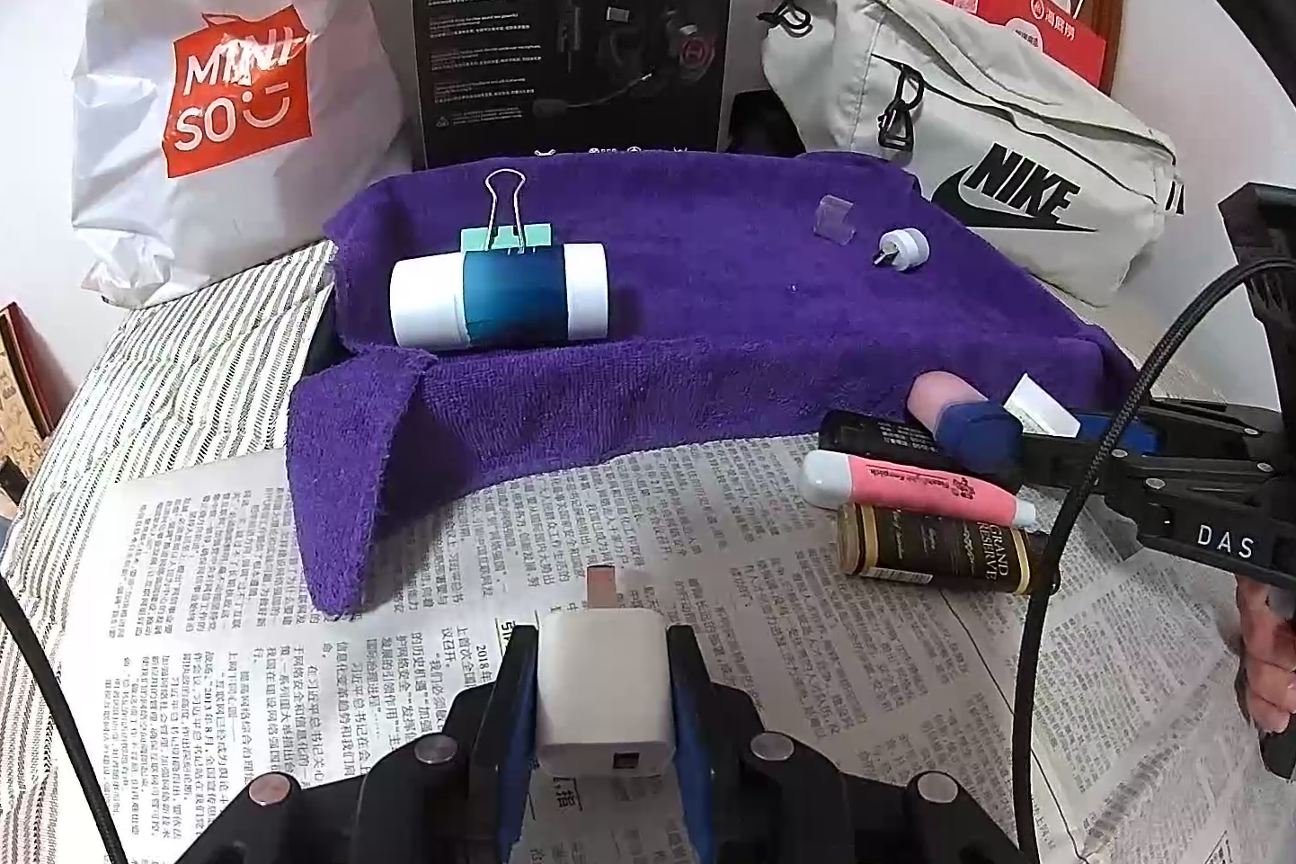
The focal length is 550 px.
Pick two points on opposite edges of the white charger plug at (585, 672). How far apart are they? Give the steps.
Real span: about 2.5 cm
Endpoints: (537, 672), (670, 672)
Apparent span = 670 - 537 = 133 px
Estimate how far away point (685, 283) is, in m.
0.229
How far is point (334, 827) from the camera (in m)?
0.062
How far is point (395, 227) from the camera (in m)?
0.237
